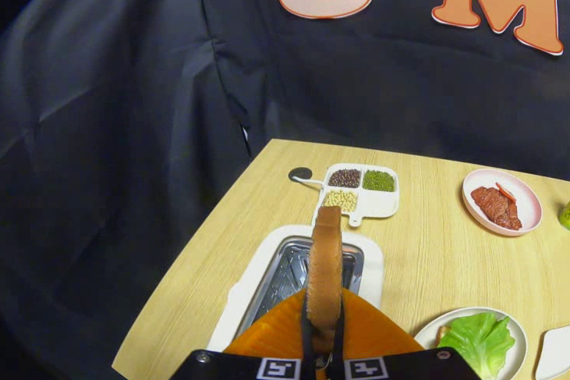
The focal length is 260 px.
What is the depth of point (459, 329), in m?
0.263
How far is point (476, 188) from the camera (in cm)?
52.2
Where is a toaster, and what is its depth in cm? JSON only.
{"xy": [294, 270], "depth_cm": 25.8}
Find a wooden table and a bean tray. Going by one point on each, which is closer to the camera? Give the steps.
Wooden table: at (434, 256), depth ~ 40.1 cm
Bean tray: at (360, 192), depth ~ 51.4 cm
Comparison: 40.1 < 51.4
Closer to the camera: wooden table
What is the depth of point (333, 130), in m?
0.859
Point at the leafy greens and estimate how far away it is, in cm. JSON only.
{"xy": [480, 340], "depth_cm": 23.6}
